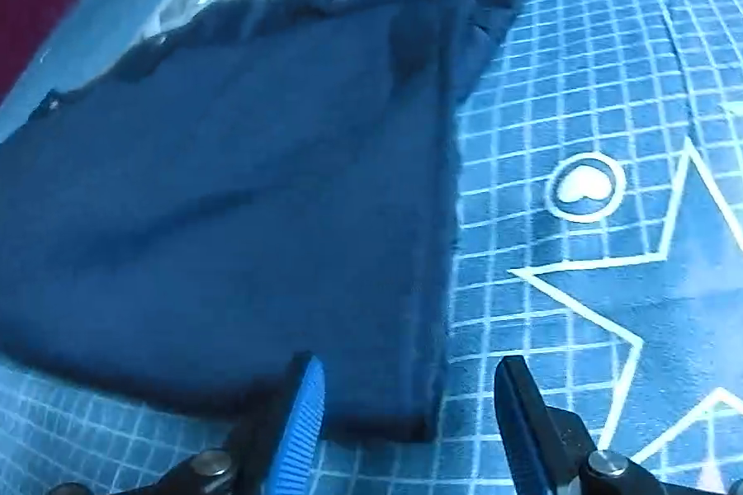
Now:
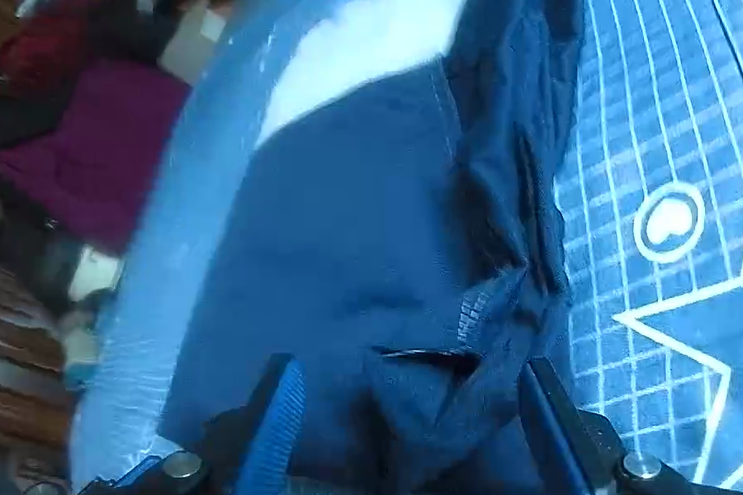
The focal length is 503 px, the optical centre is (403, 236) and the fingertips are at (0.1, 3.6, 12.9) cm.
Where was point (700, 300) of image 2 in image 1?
[612, 267]
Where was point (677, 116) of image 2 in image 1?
[609, 101]
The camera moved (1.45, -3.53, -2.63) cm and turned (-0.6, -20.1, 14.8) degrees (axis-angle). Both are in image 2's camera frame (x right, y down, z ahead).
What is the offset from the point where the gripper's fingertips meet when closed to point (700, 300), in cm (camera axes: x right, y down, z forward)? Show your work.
Same point in image 1: (612, 267)
Lens distortion: too large to triangulate
Estimated depth ~ 14.1 cm
Right of the camera ~ 9.6 cm
Down from the camera ~ 2.1 cm
From the fingertips = (right, down, depth) - fingertips = (9.6, 2.1, 14.1) - (0.1, 3.6, 12.9) = (9.5, -1.5, 1.2) cm
If I closed now, would that point be between the fingertips? no
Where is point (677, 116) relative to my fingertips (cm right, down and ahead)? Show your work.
Same point in image 1: (609, 101)
Lens distortion: large, but it has little effect on this depth
Corrected for the turn = (609, 101) rotated by (0.6, 20.1, -14.8) degrees = (802, -23)
Shift in y = -23 - 116 = -139 px
Pixels from centre = -23 - 236 = -259 px
Depth = (focal length * move down - pixels from centre * move ahead) / shift = (503 * (-3.53) - (-259) * (-2.63)) / (-139) = (-1775.59 - 681.17) / (-139) = -2456.76 / (-139) = 17.7 cm
Right of the camera ~ 11.0 cm
Down from the camera ~ -4.8 cm
From the fingertips = (right, down, depth) - fingertips = (11.0, -4.8, 17.7) - (0.1, 3.6, 12.9) = (10.9, -8.4, 4.8) cm
If I closed now, would that point be between the fingertips? no
